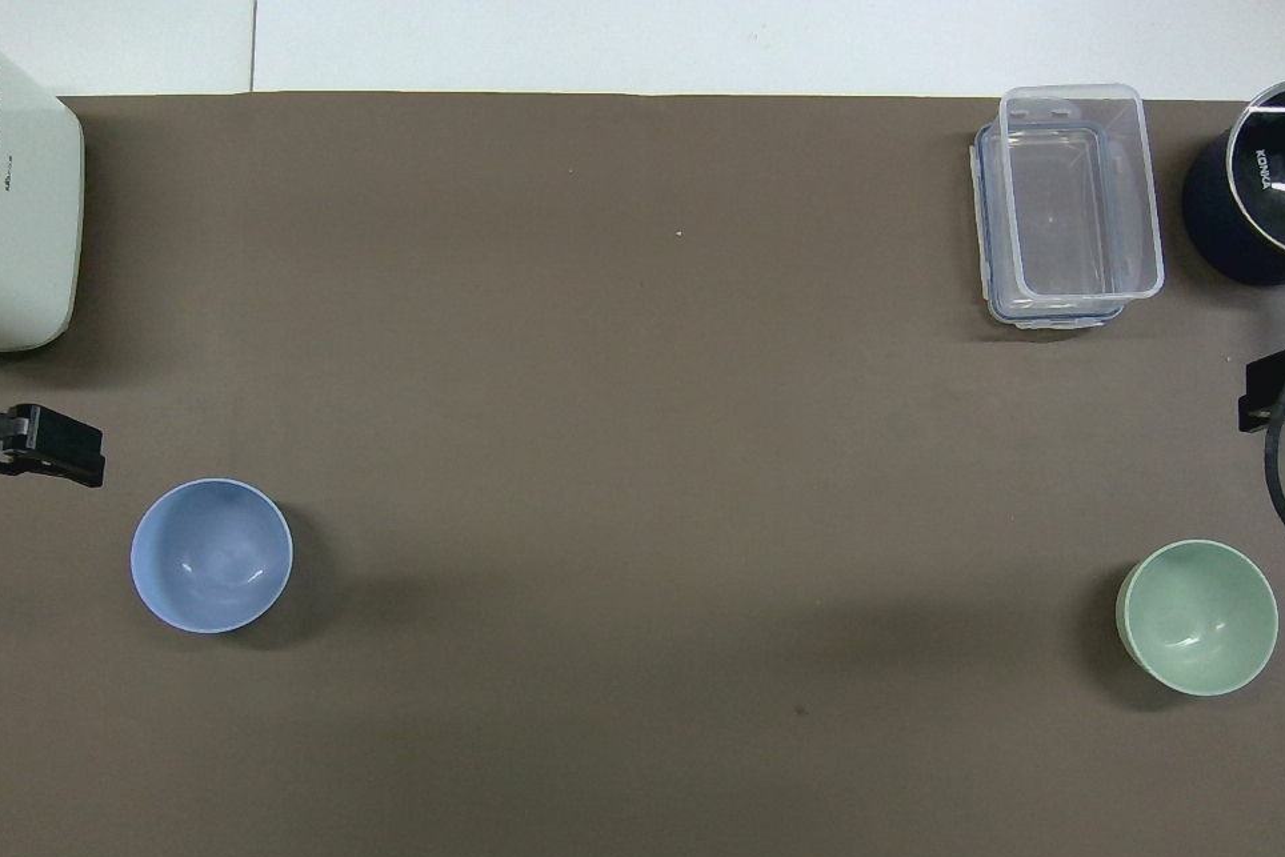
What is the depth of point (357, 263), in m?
0.89
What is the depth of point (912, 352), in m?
0.87
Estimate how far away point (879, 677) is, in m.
0.84
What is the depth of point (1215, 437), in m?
0.86
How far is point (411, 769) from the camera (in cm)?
83.2
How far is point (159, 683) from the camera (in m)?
0.84
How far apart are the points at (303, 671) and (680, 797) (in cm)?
36.5
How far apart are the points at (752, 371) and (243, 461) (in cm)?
48.9
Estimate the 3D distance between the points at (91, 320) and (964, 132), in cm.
86.5
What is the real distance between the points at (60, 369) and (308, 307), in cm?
24.4
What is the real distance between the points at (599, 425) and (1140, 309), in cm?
53.1
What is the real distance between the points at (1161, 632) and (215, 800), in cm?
87.2
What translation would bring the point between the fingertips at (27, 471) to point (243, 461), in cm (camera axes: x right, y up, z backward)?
3.4, 1.1, -25.5
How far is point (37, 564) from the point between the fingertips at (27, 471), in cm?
29.9
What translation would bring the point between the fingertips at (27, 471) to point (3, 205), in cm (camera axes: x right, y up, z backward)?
-12.6, 22.3, -16.0
